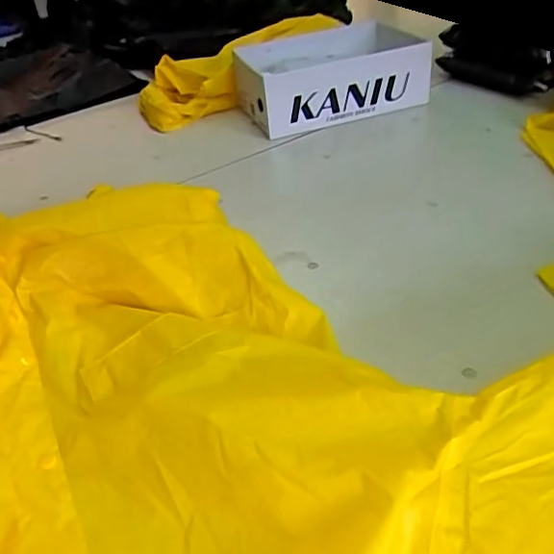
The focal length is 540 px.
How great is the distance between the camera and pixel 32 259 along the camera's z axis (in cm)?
64.7

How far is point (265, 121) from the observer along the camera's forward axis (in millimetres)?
1202

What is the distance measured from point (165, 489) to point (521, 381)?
27.5 centimetres

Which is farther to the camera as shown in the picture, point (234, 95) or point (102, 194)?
point (234, 95)

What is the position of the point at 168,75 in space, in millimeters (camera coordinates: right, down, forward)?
(-243, -453, 1211)

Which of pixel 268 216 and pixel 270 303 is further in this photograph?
pixel 268 216

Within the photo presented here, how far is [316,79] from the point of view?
114.4 centimetres

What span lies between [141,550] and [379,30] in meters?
1.36

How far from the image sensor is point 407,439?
37.4 cm

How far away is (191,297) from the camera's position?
0.60 meters

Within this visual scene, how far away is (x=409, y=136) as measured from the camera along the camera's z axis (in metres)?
1.17

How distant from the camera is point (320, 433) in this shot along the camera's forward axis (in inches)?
15.28

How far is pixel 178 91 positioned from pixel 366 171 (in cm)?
50.5

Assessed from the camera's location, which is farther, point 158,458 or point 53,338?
point 53,338

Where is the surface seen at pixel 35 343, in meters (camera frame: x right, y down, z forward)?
(-0.262, 0.072, 0.584)

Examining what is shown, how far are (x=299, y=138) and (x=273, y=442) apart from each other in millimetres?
884

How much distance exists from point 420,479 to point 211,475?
147 mm

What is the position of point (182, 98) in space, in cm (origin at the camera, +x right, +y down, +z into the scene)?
(-22.9, -43.2, 130.5)

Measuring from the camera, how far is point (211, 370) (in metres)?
0.48

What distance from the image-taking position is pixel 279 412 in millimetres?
403

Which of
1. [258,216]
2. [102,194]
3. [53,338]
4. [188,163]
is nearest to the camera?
[53,338]

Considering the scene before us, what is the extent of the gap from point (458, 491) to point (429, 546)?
0.139 ft

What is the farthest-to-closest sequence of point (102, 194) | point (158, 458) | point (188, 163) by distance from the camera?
point (188, 163) > point (102, 194) > point (158, 458)
